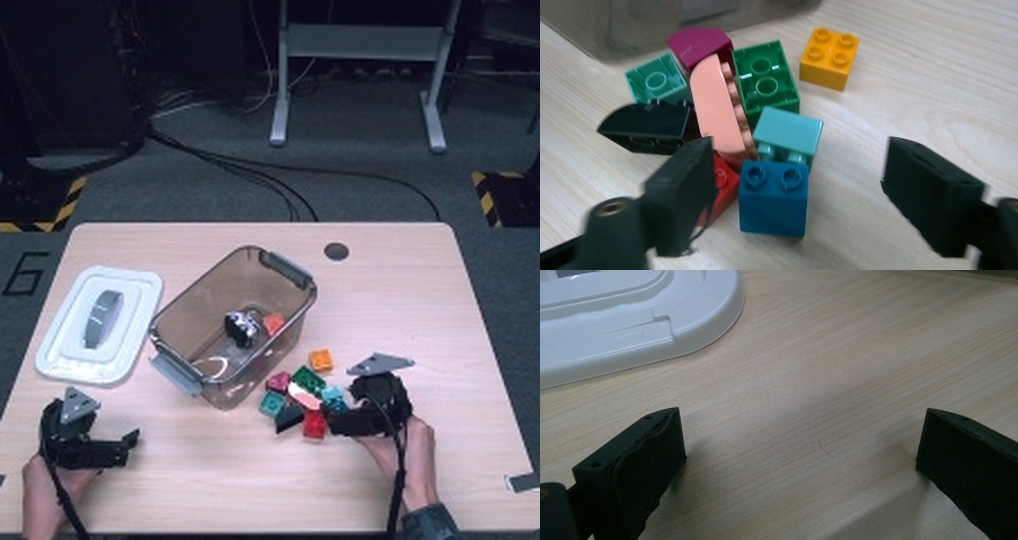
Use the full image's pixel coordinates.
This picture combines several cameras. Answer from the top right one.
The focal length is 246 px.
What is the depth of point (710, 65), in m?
0.141
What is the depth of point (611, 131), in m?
0.126
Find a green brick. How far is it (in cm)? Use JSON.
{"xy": [766, 79], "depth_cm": 14.6}
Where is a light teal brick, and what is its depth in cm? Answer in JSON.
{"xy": [791, 132], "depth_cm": 12.1}
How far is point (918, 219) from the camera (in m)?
0.074
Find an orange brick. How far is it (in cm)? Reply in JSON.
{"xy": [829, 55], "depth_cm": 15.5}
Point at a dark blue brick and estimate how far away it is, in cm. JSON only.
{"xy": [775, 197], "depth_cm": 10.9}
